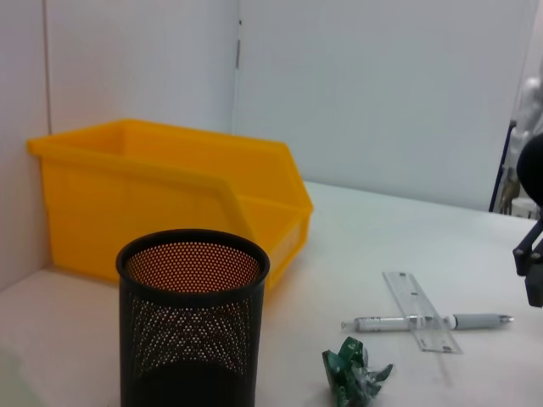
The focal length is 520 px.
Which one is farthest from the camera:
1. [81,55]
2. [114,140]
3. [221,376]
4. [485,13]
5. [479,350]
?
[485,13]

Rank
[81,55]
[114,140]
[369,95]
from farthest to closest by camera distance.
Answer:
1. [369,95]
2. [114,140]
3. [81,55]

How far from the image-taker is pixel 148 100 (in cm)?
59.1

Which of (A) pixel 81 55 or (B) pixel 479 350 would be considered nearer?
(B) pixel 479 350

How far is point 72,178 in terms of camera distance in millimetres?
428

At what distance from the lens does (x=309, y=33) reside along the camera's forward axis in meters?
0.76

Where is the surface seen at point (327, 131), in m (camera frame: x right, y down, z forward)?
(0.093, -0.112, 0.785)

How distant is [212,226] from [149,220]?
5.7cm

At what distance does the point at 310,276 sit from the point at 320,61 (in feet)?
1.27

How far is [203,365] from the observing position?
10.37 inches

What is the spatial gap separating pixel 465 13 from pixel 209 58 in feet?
1.13

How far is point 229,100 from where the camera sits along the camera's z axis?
0.81 metres

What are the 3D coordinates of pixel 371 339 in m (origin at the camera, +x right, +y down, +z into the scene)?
(0.082, 0.105, 0.405)

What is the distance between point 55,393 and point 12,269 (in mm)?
155

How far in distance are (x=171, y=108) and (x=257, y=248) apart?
0.39 meters

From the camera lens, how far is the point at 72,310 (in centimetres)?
41.3

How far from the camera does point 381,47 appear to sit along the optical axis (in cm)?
72.7

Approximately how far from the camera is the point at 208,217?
39.2 centimetres

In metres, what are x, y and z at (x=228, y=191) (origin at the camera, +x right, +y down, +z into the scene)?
(-0.027, -0.011, 0.376)

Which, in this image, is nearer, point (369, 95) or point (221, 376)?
point (221, 376)

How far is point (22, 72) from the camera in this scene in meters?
0.41

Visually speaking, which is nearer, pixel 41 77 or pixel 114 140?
pixel 41 77

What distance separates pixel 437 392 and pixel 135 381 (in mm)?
203
